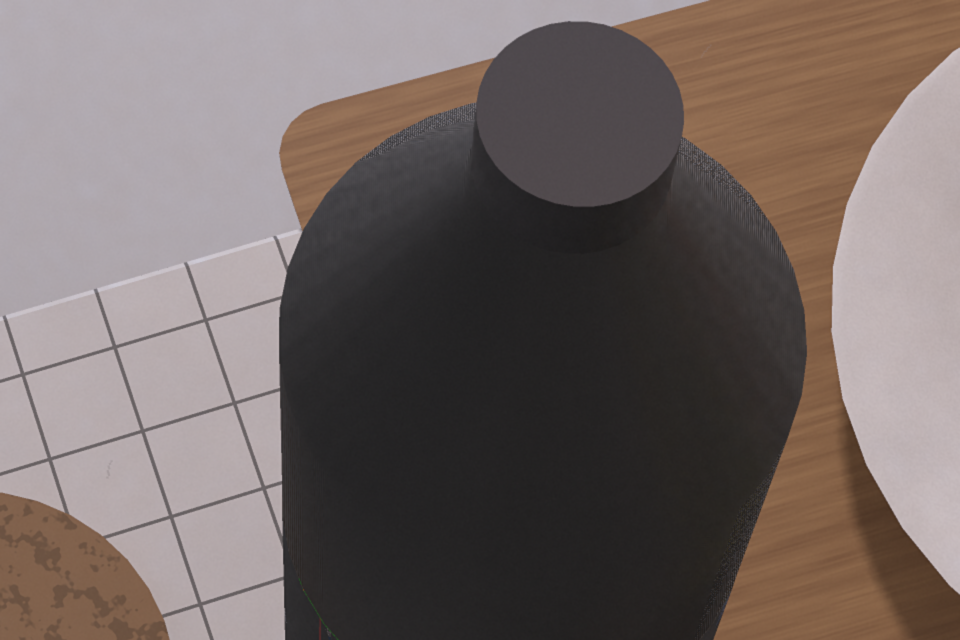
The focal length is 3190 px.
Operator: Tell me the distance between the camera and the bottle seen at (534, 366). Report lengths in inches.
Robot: Close to 19.1 inches.
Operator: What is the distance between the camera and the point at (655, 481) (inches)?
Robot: It's roughly 19.8 inches from the lens.
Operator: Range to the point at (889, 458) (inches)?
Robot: 29.8 inches or so.
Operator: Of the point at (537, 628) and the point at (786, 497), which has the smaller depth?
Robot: The nearer one is the point at (537, 628).
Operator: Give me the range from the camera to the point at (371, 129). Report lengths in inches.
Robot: Depth: 31.7 inches.
